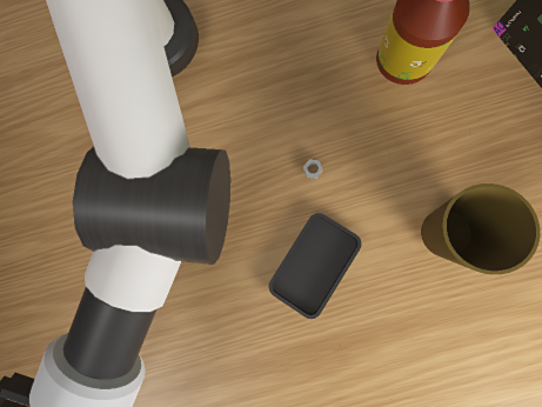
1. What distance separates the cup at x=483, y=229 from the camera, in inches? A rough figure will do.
17
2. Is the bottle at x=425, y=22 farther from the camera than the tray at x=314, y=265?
No.
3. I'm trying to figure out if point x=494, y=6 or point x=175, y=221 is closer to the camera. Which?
point x=175, y=221
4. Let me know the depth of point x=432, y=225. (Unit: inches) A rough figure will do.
16
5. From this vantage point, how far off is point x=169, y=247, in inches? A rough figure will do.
10
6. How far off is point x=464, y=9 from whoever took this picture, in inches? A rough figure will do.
15
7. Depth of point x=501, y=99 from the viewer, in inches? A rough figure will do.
19
